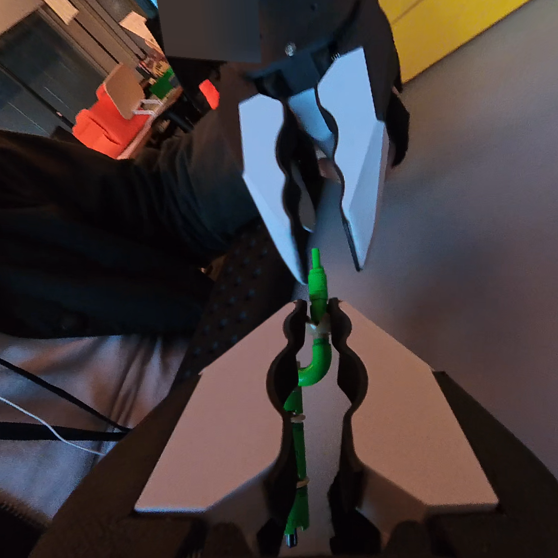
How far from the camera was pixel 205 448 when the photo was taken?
0.238ft

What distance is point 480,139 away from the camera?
24.8 centimetres

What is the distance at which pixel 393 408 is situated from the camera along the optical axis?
78mm

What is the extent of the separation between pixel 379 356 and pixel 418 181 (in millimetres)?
207

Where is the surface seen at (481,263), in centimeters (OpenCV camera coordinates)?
(10.9, -0.8, 18.3)

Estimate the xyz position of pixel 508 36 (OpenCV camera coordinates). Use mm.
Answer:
(186, -190, 300)

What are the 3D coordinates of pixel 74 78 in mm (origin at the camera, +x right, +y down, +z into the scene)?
(-2614, -2559, 5665)

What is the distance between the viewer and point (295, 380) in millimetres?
107

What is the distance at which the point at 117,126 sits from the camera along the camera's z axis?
2798 mm

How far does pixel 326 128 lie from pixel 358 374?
175mm

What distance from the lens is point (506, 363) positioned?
14.1cm

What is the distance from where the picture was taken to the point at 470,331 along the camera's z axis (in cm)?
16.3

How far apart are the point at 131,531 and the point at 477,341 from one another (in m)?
0.154

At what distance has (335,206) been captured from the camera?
0.328 metres

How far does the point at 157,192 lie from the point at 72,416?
0.249m

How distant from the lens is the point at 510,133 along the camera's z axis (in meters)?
0.229
